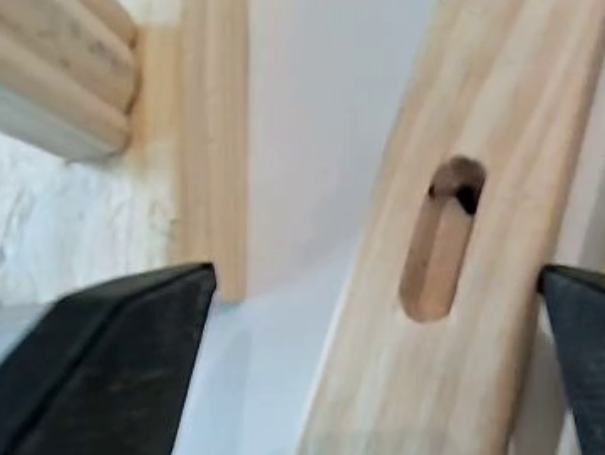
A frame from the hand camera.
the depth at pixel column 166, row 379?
8.2 cm
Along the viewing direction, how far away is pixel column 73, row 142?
11.8 cm
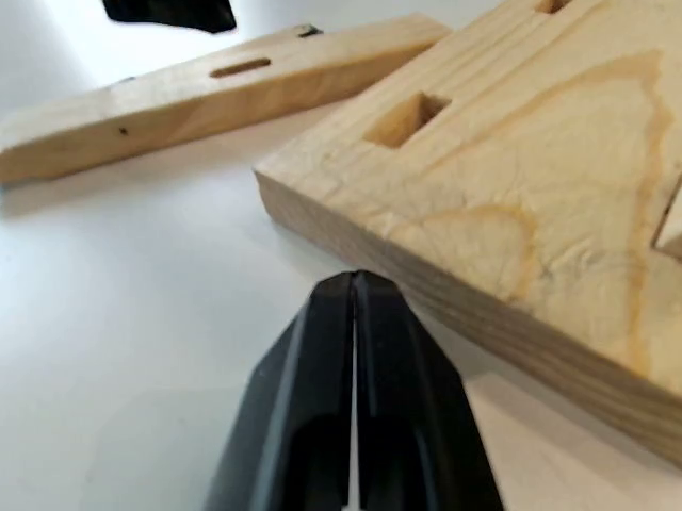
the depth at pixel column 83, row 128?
13.9 cm
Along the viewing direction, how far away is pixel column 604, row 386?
7.4 cm
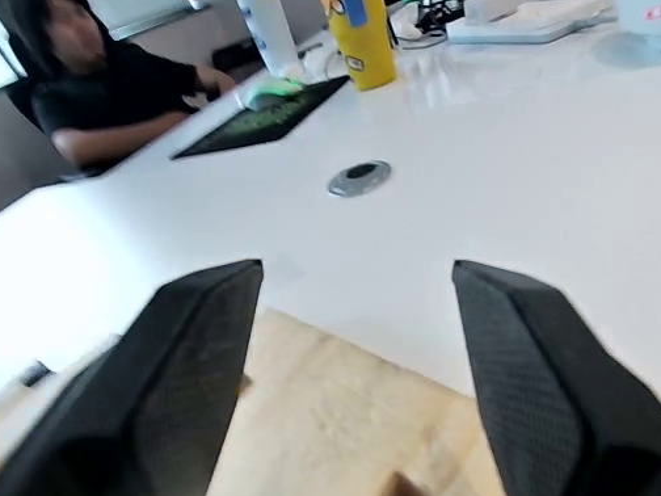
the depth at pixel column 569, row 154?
26.2 cm
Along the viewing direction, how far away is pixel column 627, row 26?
36.3 cm
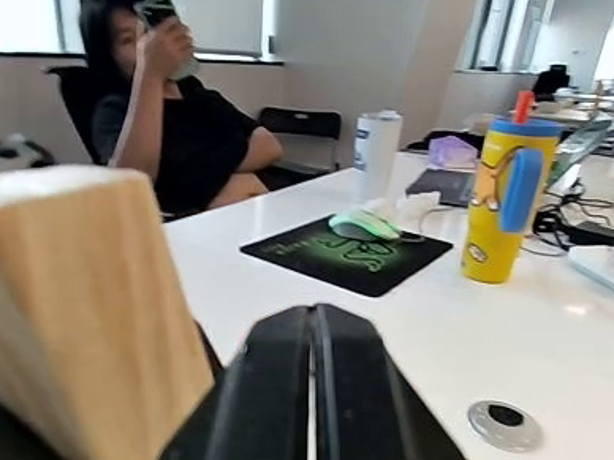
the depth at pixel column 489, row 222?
64.1 cm
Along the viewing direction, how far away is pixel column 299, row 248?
75.6 cm
